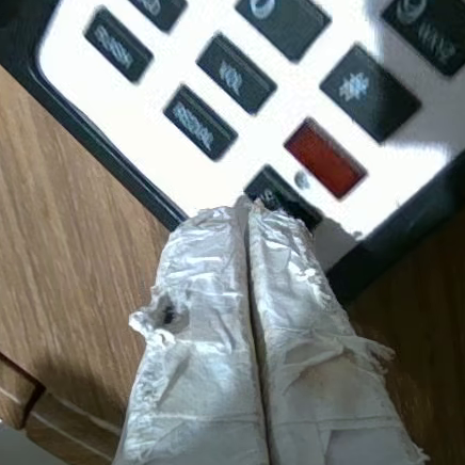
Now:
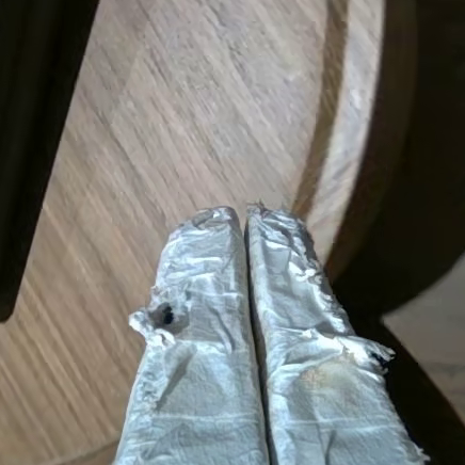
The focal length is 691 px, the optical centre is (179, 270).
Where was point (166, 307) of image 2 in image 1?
on the gripper
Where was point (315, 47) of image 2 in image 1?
out of view
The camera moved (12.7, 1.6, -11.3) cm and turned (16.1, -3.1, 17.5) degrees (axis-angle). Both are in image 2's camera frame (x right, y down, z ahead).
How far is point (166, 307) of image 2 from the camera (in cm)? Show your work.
Match in image 1: it moves with the camera, so can't triangulate
Estimated depth ≈ 10.0 cm
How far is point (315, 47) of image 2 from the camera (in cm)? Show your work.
Match in image 1: out of view, so can't triangulate
Estimated depth ≈ 20.7 cm
